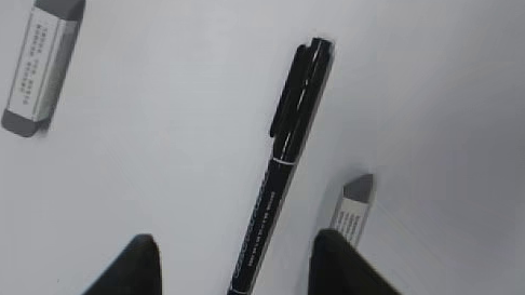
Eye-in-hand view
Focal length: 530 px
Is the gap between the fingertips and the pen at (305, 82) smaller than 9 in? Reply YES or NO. YES.
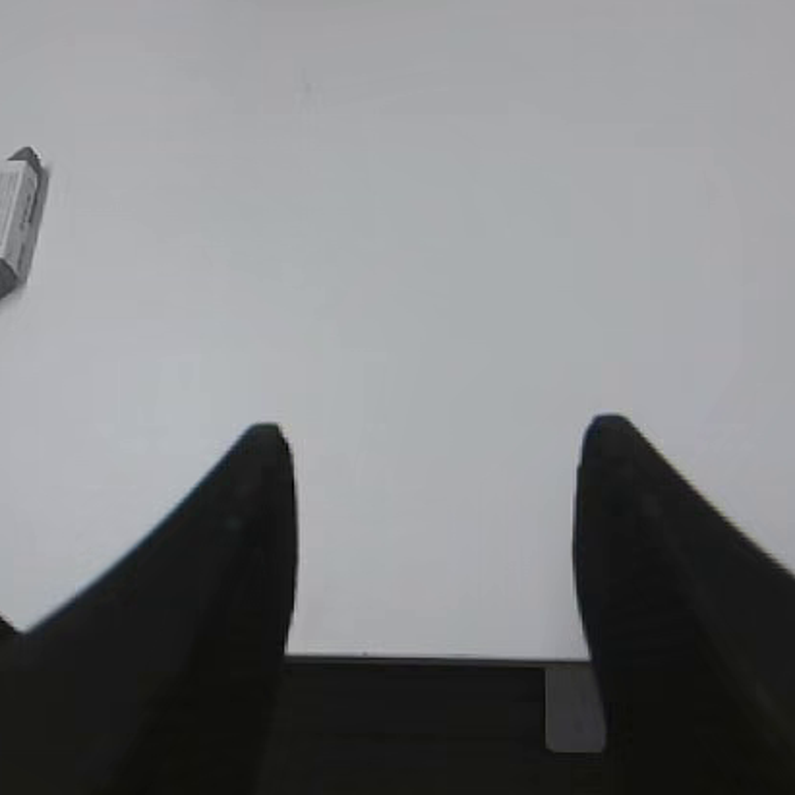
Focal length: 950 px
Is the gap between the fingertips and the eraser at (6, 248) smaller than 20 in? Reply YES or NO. YES.
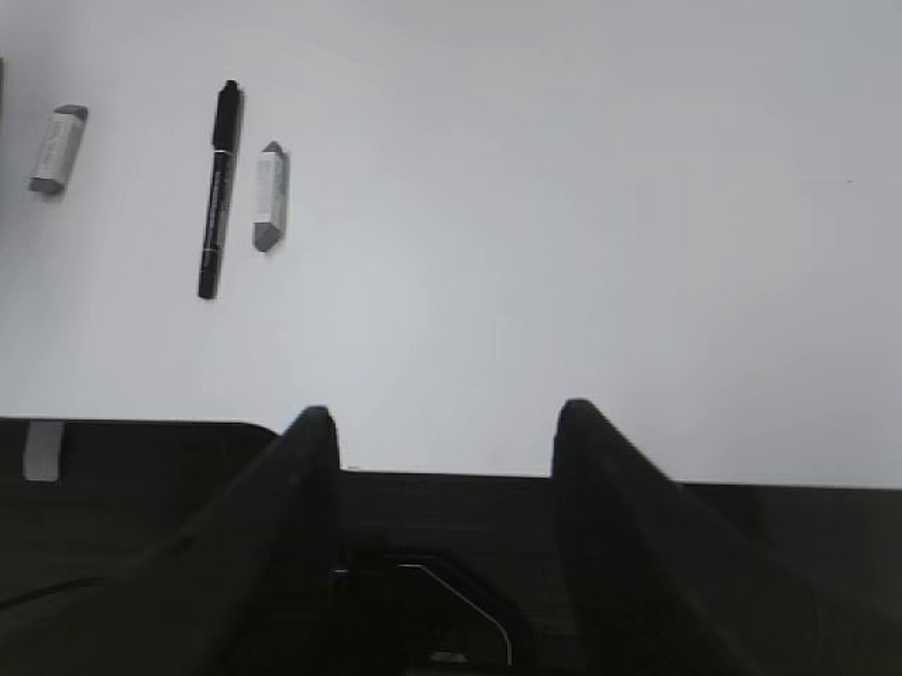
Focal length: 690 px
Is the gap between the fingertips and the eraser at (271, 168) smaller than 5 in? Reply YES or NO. NO.
